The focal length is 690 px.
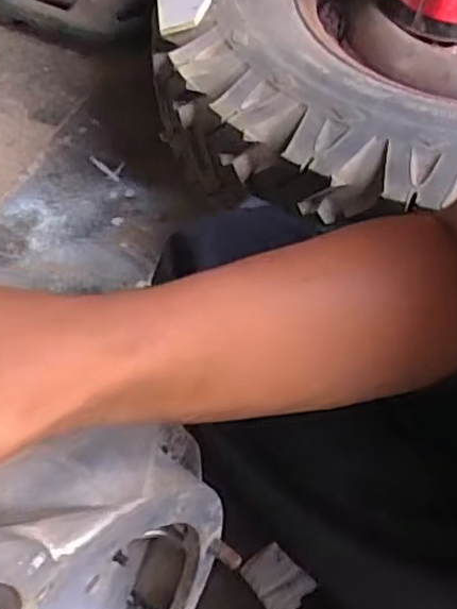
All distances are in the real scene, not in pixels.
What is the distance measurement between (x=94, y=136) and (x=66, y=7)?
29.1cm

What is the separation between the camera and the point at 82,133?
0.98 metres

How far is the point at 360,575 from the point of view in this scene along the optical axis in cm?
46.5

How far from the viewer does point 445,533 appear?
1.534ft

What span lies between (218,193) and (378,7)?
0.28 metres

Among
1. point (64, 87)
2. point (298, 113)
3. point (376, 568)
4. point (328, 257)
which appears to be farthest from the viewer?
point (64, 87)

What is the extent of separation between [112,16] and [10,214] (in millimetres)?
373

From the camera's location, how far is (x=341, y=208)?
0.61 meters

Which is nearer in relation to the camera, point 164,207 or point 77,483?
point 77,483

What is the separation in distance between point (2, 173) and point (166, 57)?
32.5 cm

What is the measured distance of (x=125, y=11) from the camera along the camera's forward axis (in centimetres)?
105.1

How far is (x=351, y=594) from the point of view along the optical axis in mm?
462

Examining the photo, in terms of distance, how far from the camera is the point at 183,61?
28.18 inches

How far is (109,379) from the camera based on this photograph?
228 mm

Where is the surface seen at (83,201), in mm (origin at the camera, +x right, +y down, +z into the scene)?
(-185, -133, 892)

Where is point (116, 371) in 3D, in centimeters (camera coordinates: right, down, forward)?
(-3.6, 2.1, 22.9)

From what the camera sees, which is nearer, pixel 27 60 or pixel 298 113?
pixel 298 113

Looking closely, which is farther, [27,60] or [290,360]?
[27,60]

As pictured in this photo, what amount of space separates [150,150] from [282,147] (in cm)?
34.4

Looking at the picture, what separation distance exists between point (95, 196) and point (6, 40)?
16.44 inches

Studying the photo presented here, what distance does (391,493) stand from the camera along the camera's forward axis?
48.0 centimetres

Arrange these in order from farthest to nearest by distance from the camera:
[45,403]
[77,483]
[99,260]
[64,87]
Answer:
[64,87] > [99,260] > [77,483] > [45,403]

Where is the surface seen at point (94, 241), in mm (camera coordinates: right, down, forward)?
(-163, -77, 849)
